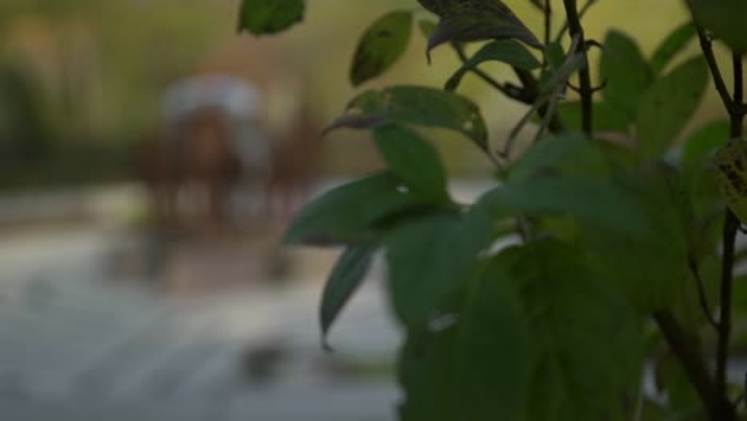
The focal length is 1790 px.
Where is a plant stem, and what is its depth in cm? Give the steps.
Location: (516, 91)
Opposite edges: (454, 47), (564, 126)
Size in the image = sqrt((564 - 454)^2 + (126 - 47)^2) = 135 px
True size ≈ 8.0 cm
Distance = focal length * true size / size in the image = 1790 * 8.0 / 135 = 106.1 cm
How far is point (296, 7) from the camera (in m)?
1.044
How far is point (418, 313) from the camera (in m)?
0.726
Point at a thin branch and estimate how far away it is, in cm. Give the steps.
Location: (725, 302)
Opposite edges: (720, 394), (730, 211)
Size in the image = sqrt((730 - 720)^2 + (394 - 211)^2) = 183 px
True size ≈ 10.4 cm
Distance = focal length * true size / size in the image = 1790 * 10.4 / 183 = 101.7 cm
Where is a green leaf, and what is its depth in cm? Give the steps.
Location: (570, 203)
Opposite edges: (486, 193), (647, 216)
Size in the image = sqrt((647 - 486)^2 + (216 - 193)^2) = 163 px
True size ≈ 6.7 cm
Distance = focal length * true size / size in the image = 1790 * 6.7 / 163 = 73.6 cm
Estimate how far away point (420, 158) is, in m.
0.823
